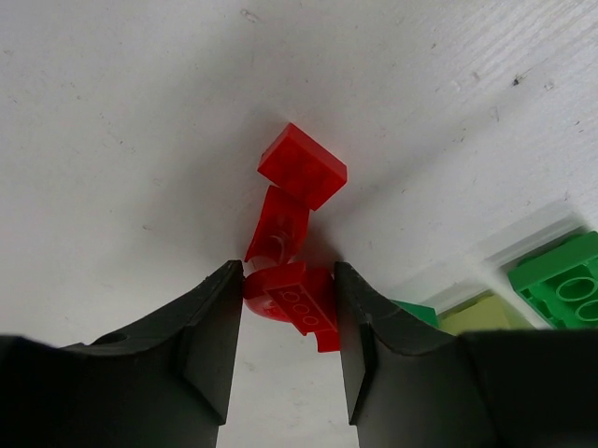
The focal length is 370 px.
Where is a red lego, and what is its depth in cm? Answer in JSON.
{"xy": [295, 162], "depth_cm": 11.0}
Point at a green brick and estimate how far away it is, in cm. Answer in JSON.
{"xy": [557, 280], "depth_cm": 12.9}
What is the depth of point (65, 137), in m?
0.12
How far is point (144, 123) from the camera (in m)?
0.12
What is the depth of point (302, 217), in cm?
12.6
